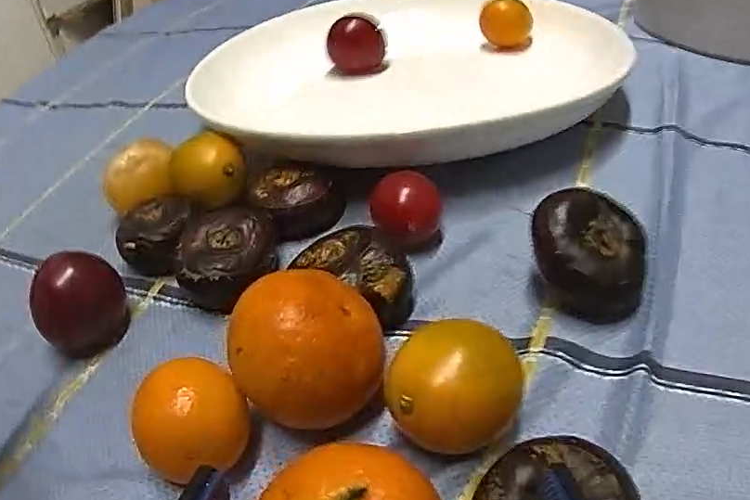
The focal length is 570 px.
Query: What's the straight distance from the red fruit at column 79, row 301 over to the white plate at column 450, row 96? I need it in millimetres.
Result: Approx. 219 millimetres
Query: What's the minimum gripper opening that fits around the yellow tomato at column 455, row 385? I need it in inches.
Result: Approx. 1.4 inches
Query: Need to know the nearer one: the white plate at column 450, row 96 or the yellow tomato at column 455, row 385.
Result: The yellow tomato
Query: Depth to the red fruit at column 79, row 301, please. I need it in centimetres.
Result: Approx. 19.3 centimetres
